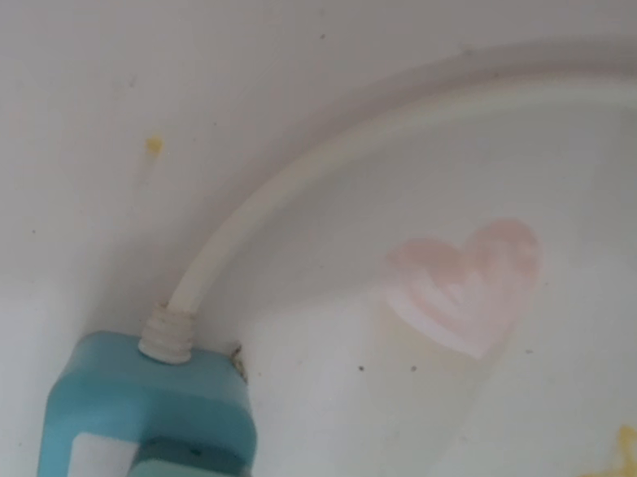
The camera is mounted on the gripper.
- Distance of the spot at (x=505, y=397) from camera < 40 cm?
- Yes
- Does the gap between the lens and the spot at (x=490, y=10) exceed 30 cm?
- No
- What is the Euclidean distance between the spot at (x=490, y=10) and the spot at (x=7, y=132)?
- ~12.1 cm
- From this vantage point, how far off is the spot at (x=610, y=427)?
- About 17.5 cm.
